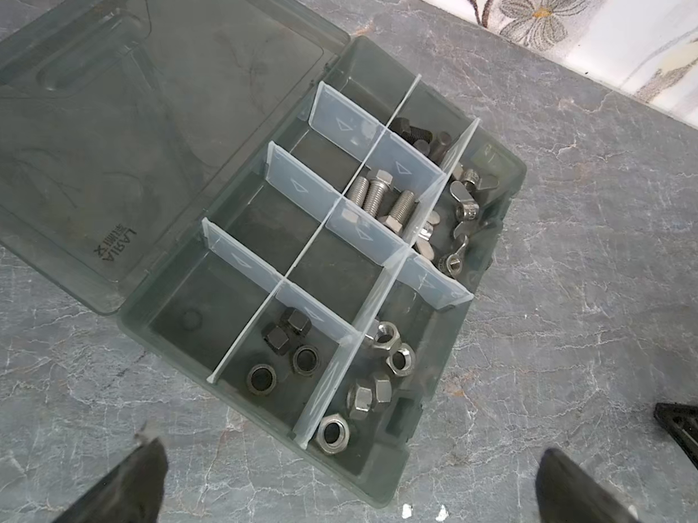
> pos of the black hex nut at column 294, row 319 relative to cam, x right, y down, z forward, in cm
(-4.1, 4.9, 27.8)
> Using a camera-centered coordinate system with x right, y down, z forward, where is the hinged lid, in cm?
(-20.4, -8.1, 29.2)
